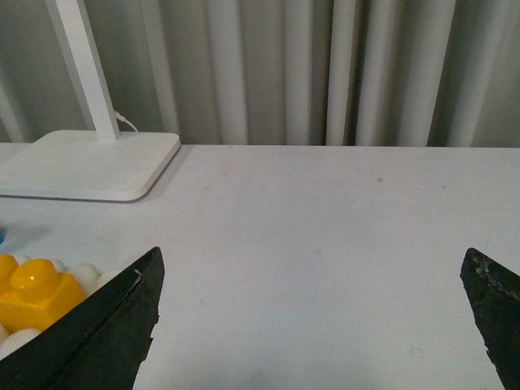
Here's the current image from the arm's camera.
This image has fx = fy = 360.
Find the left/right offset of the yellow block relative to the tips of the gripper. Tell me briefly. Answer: 16.4cm left.
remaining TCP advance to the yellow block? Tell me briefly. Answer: 8.3cm in the pointing direction.
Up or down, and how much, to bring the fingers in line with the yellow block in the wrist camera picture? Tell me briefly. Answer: 10.9cm down.
